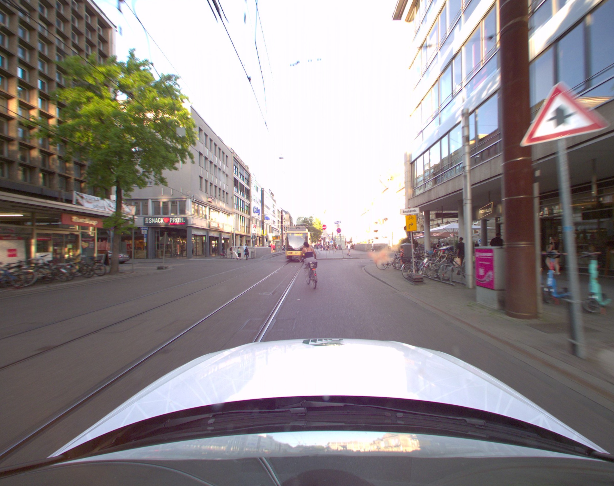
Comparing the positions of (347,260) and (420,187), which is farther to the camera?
(347,260)

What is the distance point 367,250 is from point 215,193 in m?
27.7

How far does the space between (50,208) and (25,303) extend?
29.5 feet

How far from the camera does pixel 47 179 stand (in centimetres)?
1493

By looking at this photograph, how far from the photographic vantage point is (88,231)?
58.4 feet

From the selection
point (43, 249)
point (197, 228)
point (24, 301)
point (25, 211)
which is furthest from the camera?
point (197, 228)

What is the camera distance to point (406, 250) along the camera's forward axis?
1579cm

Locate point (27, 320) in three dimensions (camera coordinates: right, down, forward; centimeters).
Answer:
(-600, 165, 568)

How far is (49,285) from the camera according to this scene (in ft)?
33.4

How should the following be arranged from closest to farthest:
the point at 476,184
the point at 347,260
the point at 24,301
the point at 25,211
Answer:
1. the point at 24,301
2. the point at 476,184
3. the point at 25,211
4. the point at 347,260

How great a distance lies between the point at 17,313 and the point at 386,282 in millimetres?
10827

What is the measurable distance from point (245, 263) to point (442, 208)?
1678 centimetres

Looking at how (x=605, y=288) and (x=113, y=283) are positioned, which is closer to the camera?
(x=605, y=288)

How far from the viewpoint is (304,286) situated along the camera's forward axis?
376 inches

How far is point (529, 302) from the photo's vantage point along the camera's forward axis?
4739 millimetres

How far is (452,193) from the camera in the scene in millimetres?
12089

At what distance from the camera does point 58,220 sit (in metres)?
17.7

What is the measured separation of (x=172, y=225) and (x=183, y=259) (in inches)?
164

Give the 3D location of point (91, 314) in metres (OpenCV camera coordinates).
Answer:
(-5.07, 1.67, 6.15)

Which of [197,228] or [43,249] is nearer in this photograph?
[43,249]

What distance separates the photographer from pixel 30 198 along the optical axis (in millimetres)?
12102

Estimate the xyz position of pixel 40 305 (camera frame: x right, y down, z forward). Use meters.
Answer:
(-7.02, 1.64, 6.98)

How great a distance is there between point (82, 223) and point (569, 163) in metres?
23.4
